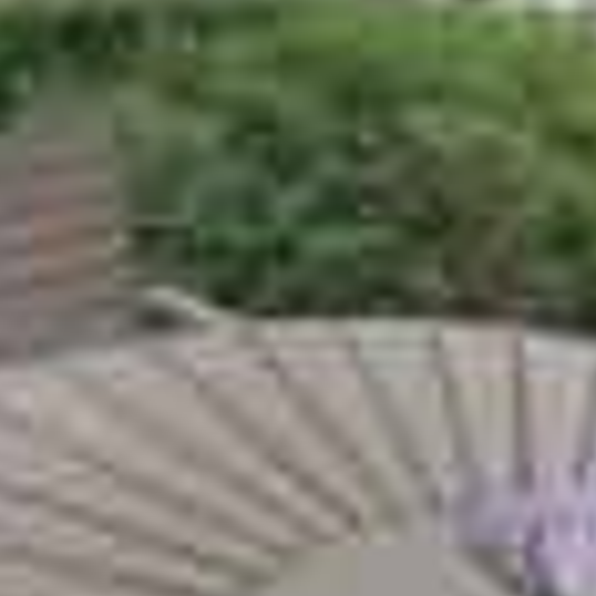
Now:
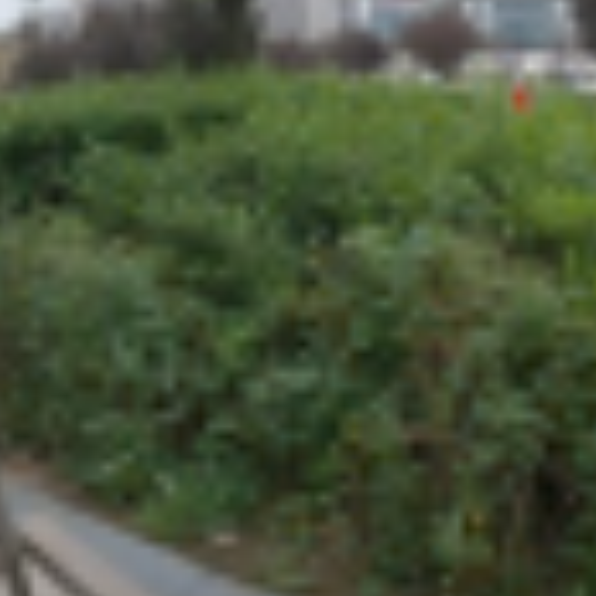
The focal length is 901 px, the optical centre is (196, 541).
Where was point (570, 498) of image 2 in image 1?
out of view
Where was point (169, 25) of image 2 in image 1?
out of view
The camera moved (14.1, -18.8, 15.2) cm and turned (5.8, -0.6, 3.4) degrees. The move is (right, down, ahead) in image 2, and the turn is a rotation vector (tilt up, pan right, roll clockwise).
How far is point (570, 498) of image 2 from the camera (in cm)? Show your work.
Same point in image 1: out of view, so can't triangulate
Depth: about 170.2 cm
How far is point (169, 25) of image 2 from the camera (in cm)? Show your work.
Same point in image 1: out of view, so can't triangulate
Depth: about 525.3 cm
